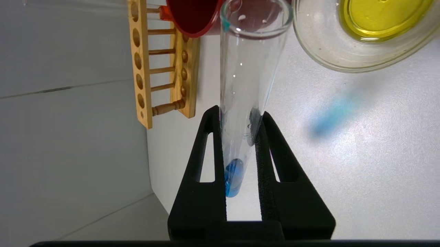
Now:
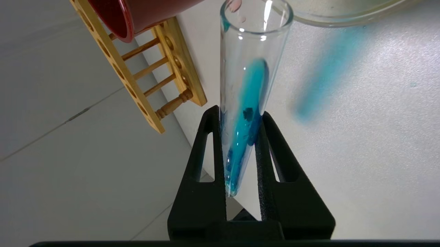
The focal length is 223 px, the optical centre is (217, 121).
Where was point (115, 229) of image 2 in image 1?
[32, 227]
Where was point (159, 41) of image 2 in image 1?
[174, 52]
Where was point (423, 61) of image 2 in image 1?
[370, 113]
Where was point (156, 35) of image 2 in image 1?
[174, 46]
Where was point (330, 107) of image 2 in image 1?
[305, 135]
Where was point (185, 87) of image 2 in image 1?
[180, 98]
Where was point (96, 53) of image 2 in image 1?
[101, 42]
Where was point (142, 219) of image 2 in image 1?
[68, 223]
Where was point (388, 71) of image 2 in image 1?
[350, 115]
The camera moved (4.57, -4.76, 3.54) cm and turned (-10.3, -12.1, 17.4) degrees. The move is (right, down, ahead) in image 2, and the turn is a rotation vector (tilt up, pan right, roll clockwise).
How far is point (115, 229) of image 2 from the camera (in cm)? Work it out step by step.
Same point in image 1: (32, 227)
Lens distortion: small
Corrected for the turn = (32, 227) rotated by (10.3, 12.1, -17.4) degrees = (136, 207)
Parallax in y = 207 - 229 = -22 px
Pixels from centre = 207 - 121 = 86 px
Depth = (focal length · move down - pixels from centre · move ahead) / parallax = (223 · (-4.76) - 86 · 3.54) / (-22) = (-1061.48 - 304.44) / (-22) = -1365.92 / (-22) = 62.1 cm
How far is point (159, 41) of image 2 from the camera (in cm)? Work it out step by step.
Same point in image 1: (174, 52)
Lens distortion: small
Corrected for the turn = (174, 52) rotated by (10.3, 12.1, -17.4) degrees = (194, 18)
Parallax in x = 194 - 159 = 35 px
Pixels from centre = 194 - 217 = -23 px
Depth = (focal length · move right - pixels from centre · move ahead) / parallax = (223 · 4.57 - (-23) · 3.54) / 35 = (1019.11 - (-81.42)) / 35 = 1100.53 / 35 = 31.4 cm
